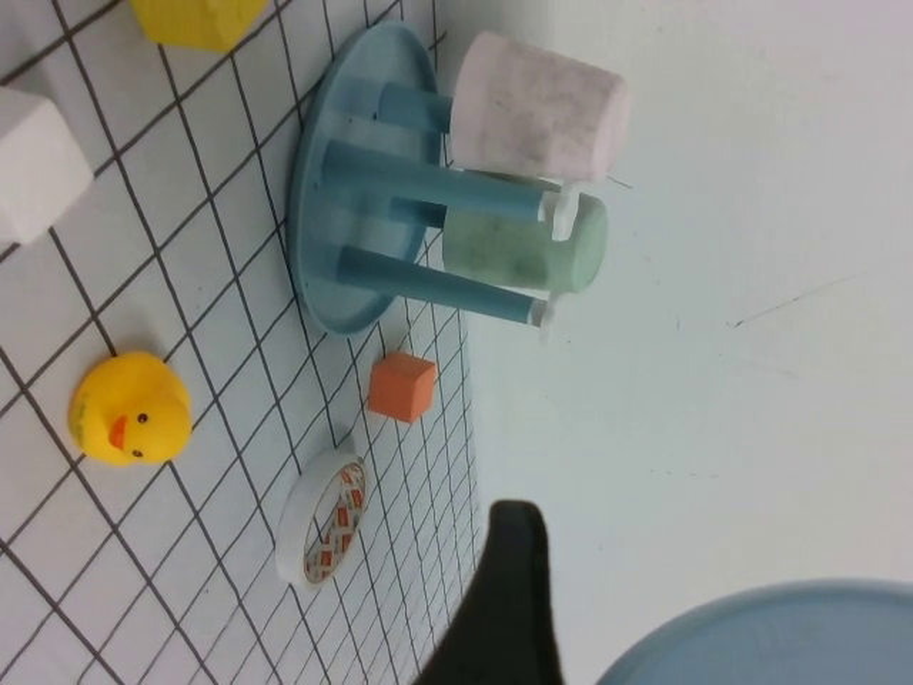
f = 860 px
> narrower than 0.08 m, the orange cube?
Yes.
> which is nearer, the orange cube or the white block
white block
